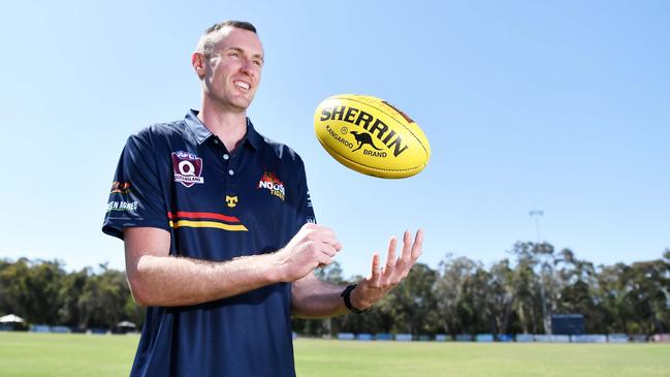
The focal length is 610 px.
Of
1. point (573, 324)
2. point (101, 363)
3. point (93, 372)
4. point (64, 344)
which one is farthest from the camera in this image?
point (573, 324)

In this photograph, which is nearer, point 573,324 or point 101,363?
point 101,363

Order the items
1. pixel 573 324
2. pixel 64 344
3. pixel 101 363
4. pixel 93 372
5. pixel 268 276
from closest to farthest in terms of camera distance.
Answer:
1. pixel 268 276
2. pixel 93 372
3. pixel 101 363
4. pixel 64 344
5. pixel 573 324

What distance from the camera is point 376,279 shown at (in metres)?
2.86

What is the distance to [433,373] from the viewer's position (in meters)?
18.1

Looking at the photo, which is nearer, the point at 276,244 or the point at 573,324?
the point at 276,244

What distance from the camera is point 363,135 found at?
14.2 ft

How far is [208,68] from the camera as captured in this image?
9.89 ft

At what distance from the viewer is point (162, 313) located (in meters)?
2.70

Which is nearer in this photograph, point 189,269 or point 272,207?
point 189,269

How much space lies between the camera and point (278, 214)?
3.08 m

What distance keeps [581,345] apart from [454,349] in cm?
2012

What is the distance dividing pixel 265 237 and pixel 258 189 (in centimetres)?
25

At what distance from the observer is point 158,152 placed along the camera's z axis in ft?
9.45

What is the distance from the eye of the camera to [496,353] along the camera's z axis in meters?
32.7

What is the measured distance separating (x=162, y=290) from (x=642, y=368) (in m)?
22.3

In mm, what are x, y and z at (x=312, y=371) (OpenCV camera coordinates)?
(-696, 5599, 18672)

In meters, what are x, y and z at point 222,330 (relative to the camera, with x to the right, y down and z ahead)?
(-0.50, 0.62, 2.69)

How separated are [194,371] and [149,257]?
53cm

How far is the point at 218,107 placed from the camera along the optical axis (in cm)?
308

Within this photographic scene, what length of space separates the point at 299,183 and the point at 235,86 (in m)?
0.72

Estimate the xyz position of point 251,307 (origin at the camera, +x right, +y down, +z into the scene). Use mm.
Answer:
(-381, 541, 2777)

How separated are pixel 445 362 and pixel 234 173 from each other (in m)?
23.1
